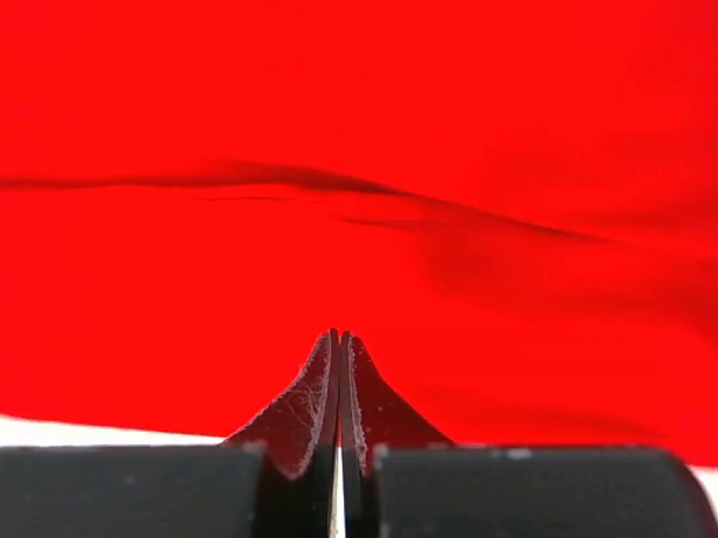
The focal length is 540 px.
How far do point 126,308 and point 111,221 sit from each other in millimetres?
33

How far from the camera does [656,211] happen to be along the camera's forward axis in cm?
17.8

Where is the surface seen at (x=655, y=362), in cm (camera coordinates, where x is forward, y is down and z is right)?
(19.1, 3.3, 10.4)

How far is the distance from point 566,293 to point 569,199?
3.2cm

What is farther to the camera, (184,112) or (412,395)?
(412,395)

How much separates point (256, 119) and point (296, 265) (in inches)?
2.07

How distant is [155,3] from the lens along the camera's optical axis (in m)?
0.173

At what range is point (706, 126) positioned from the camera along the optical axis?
0.170 metres

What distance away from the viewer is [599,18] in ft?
0.539

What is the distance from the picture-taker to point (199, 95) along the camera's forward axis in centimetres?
18.0

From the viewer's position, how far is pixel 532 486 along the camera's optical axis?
0.107 feet

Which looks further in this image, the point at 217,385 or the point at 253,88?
the point at 217,385

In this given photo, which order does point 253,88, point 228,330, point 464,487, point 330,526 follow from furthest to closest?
1. point 228,330
2. point 253,88
3. point 330,526
4. point 464,487

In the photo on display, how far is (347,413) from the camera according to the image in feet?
0.299

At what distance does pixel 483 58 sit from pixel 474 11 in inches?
0.56

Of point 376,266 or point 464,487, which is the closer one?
point 464,487

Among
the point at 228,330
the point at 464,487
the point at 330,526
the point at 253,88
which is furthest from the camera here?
the point at 228,330

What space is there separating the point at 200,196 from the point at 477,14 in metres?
0.110

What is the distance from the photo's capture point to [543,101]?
6.81 inches

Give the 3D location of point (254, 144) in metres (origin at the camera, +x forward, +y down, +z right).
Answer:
(0.184, -0.043, -0.036)

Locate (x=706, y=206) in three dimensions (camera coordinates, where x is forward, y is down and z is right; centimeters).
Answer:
(17.6, -2.0, 11.2)

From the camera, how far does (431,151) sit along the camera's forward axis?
180 millimetres

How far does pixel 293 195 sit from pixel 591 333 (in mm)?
115
